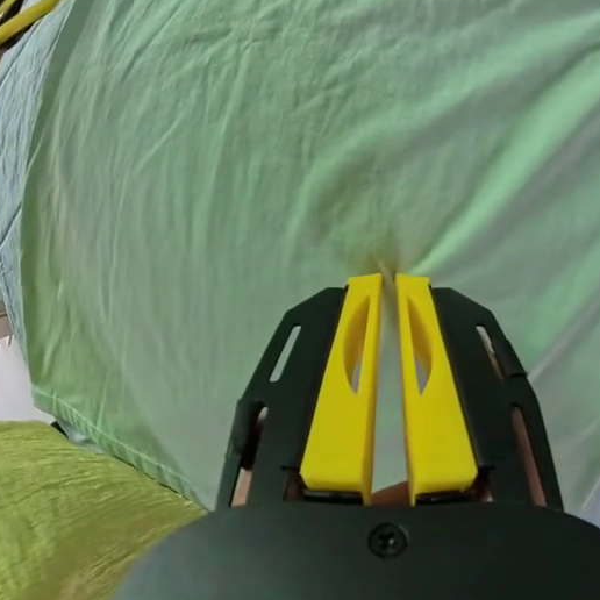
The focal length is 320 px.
Q1. So how far away from us is pixel (534, 262) in this picture? Roughly is fine.
A1. approximately 146 mm

Q2. Which of these two is further from the camera: pixel (330, 164), pixel (159, 500)?
A2. pixel (159, 500)

Q3. Estimate the true distance between pixel (330, 164) and pixel (340, 194). Roughly is fine.
A3. approximately 19 mm

Q4. What's the distance from my viewpoint to pixel (538, 40)? Roughly is fine.
A4. approximately 119 mm

Q5. What distance separates pixel (534, 262) from pixel (268, 114)? Roughly is fine.
A5. approximately 187 mm

Q6. So how far away from us is pixel (395, 128) in this picture? Roughly is fine.
A6. approximately 164 mm

